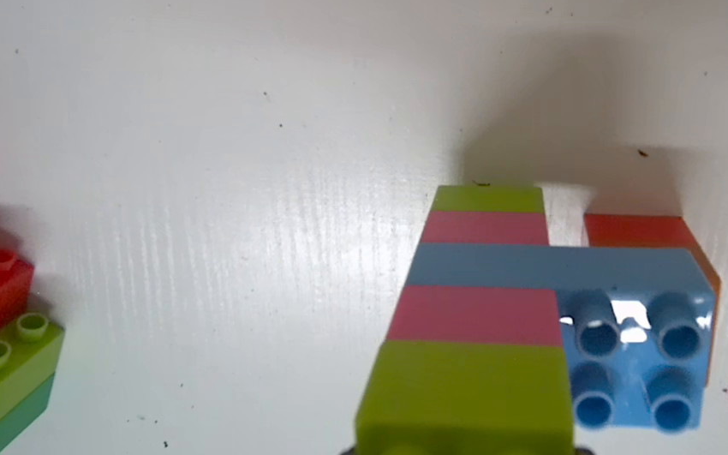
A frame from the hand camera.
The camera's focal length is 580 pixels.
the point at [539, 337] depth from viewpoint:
0.099 metres
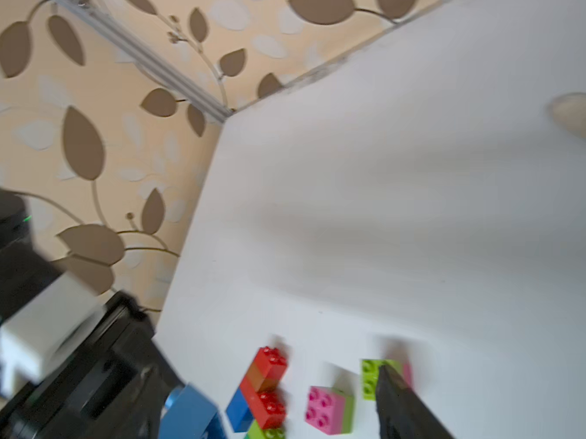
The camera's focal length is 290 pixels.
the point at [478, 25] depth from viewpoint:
0.380 metres
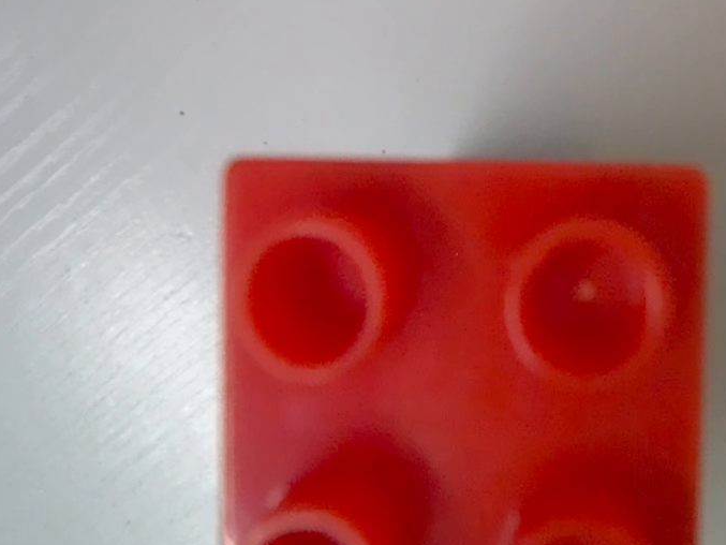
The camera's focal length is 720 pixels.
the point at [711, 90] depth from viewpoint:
0.121 metres
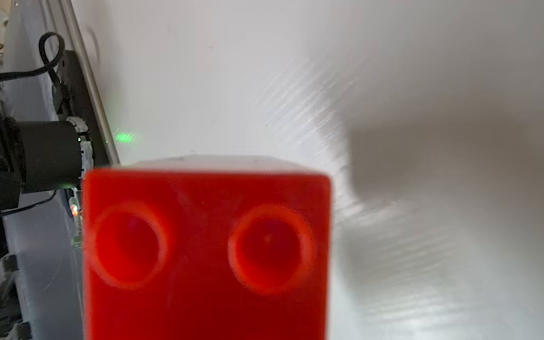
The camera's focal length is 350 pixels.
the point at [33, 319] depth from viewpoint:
0.566 metres
